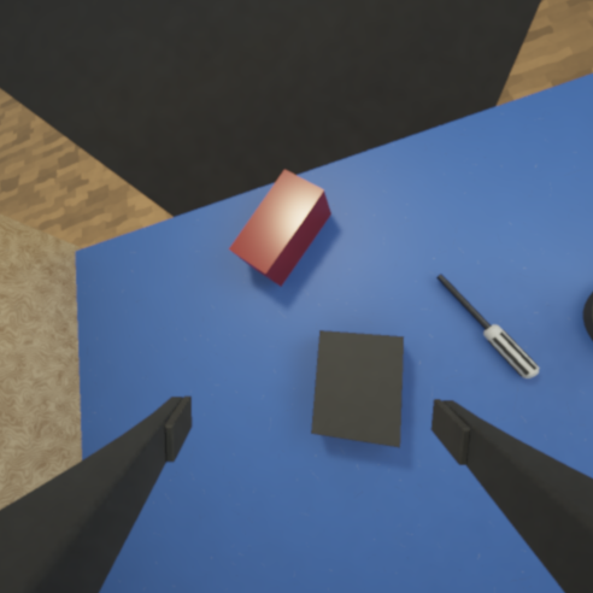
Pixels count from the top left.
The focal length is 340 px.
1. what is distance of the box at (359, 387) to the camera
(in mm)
360 mm
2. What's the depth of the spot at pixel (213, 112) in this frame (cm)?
65 cm
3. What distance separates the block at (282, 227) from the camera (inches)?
16 in
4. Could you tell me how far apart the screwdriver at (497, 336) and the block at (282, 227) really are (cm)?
27 cm
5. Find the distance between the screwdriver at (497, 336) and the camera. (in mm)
368 mm
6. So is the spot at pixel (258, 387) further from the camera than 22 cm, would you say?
yes
